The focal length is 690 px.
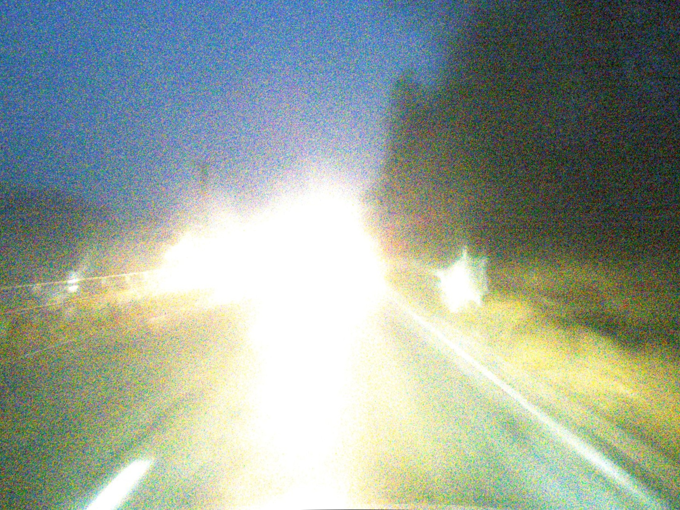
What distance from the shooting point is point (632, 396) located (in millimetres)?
5976

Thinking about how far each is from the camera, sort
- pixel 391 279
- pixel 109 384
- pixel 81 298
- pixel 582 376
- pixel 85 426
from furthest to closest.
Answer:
pixel 391 279 → pixel 81 298 → pixel 109 384 → pixel 582 376 → pixel 85 426

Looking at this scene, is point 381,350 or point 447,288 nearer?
point 381,350

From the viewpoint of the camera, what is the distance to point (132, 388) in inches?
308

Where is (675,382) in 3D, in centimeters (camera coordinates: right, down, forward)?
(331, 120, 669)

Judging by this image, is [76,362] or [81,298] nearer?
[76,362]

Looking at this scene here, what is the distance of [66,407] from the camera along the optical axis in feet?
23.0

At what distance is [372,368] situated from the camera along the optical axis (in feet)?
30.0

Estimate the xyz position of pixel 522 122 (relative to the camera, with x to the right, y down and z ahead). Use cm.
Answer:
(687, -477, 2572)

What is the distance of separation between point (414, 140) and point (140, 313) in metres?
15.6

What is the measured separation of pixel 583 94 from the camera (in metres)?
26.8

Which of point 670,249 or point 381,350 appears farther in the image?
point 670,249

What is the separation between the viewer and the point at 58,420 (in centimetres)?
645

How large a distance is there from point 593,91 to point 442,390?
22.3m

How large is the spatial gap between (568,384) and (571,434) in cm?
126

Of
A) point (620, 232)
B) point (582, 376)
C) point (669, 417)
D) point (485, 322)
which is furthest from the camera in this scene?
point (620, 232)

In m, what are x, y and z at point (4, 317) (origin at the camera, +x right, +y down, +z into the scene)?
(-6.02, 1.07, 12.45)

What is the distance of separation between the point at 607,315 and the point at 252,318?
25.0 feet

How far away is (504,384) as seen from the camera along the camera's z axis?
8049 millimetres

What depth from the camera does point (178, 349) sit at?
1095 centimetres

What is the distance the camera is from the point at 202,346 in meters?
11.2

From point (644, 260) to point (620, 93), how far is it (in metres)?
15.7

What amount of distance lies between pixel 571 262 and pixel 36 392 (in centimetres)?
1707
